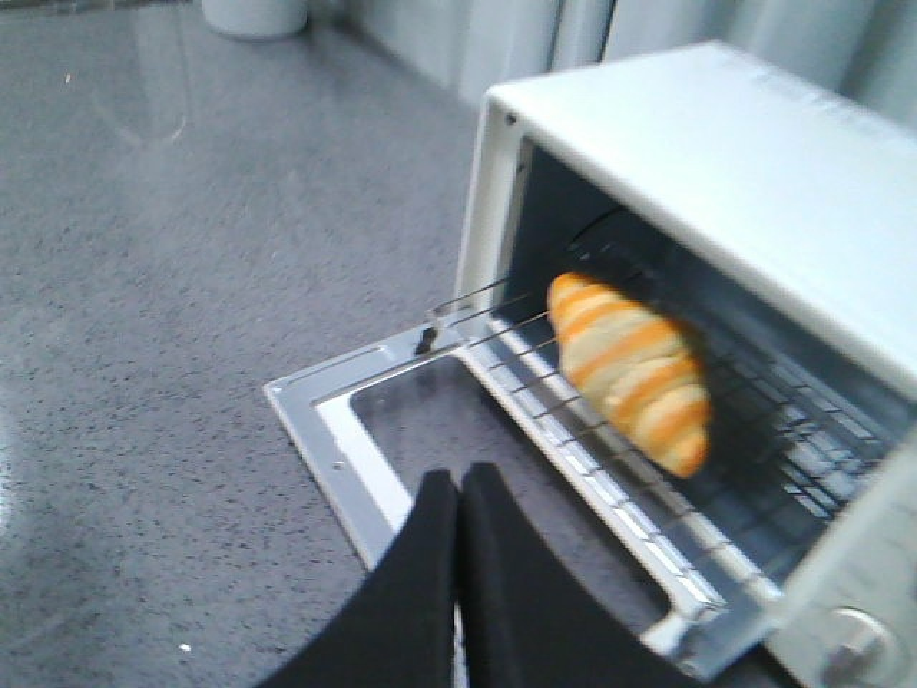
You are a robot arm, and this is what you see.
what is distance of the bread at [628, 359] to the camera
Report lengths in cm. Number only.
38
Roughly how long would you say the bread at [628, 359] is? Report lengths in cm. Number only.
13
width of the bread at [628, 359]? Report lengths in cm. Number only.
6
